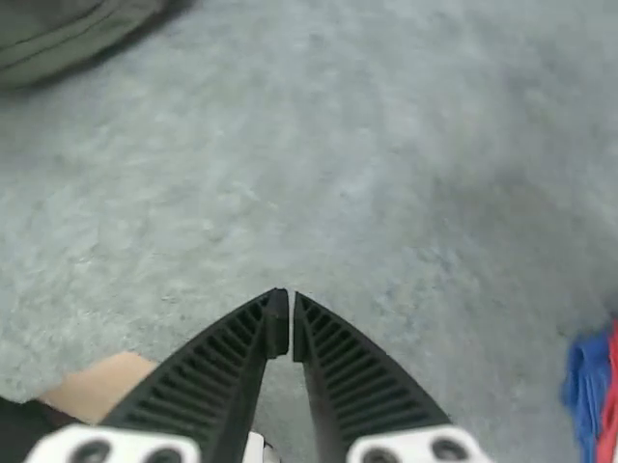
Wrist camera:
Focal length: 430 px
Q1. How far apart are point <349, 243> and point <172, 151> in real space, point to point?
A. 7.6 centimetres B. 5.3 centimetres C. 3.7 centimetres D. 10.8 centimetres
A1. D

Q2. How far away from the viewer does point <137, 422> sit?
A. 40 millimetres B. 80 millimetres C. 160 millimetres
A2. B

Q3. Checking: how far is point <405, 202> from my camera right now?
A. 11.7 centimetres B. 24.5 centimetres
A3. B

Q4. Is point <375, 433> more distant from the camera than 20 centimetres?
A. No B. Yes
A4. A

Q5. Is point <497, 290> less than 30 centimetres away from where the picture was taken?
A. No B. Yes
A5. B

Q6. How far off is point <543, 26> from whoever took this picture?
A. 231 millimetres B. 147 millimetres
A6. A

